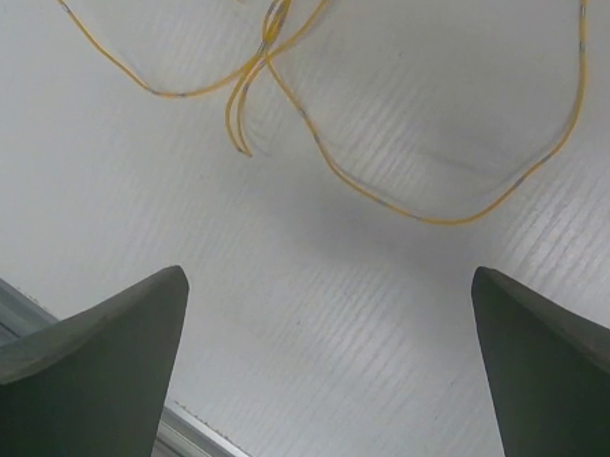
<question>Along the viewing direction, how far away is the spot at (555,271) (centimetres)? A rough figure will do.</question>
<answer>Its depth is about 21 cm.</answer>
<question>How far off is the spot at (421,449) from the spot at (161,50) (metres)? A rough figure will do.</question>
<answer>They're about 0.21 m apart.</answer>
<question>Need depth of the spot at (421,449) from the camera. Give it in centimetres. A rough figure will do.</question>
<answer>The spot at (421,449) sits about 23 cm away.</answer>
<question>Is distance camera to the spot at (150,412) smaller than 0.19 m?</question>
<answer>Yes.</answer>
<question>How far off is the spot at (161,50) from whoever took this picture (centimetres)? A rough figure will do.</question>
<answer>I'd estimate 24 cm.</answer>
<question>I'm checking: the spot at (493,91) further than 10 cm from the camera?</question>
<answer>Yes.</answer>
